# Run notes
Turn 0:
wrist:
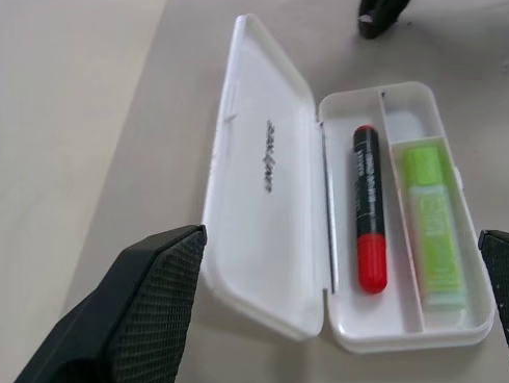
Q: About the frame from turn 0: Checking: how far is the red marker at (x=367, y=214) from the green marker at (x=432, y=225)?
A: approx. 3.9 cm
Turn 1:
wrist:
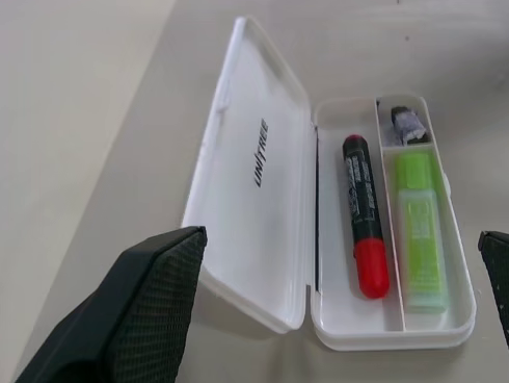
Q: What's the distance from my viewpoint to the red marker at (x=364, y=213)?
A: approx. 25.0 cm
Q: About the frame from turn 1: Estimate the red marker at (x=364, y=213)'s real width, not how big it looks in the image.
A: approx. 1.6 cm
